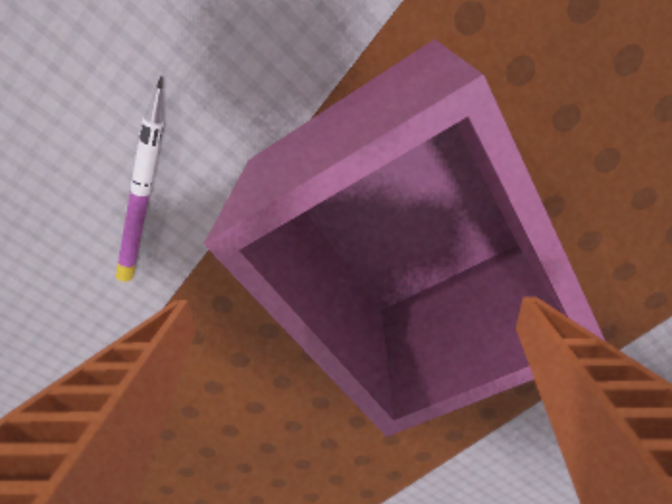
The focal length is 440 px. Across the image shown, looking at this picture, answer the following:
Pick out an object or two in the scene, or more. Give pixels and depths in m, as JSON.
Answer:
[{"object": "pen", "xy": [141, 185], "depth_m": 0.188}, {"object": "bin", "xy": [401, 241], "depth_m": 0.203}]

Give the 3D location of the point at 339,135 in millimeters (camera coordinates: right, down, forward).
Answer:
(1, -36, 133)

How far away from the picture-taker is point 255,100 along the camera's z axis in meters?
0.175

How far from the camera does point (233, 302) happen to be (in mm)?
229

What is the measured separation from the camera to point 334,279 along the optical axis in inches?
7.36

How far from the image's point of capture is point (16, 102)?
0.178 metres

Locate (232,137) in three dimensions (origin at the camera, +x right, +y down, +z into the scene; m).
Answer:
(-0.043, -0.048, 0.183)

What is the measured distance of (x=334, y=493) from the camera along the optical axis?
0.324 metres

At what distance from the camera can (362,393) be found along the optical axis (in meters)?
0.163

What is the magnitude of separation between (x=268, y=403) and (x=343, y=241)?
0.413 ft

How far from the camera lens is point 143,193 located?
0.190 metres

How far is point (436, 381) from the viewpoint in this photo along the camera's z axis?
17.3 centimetres

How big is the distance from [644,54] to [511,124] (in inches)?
2.08
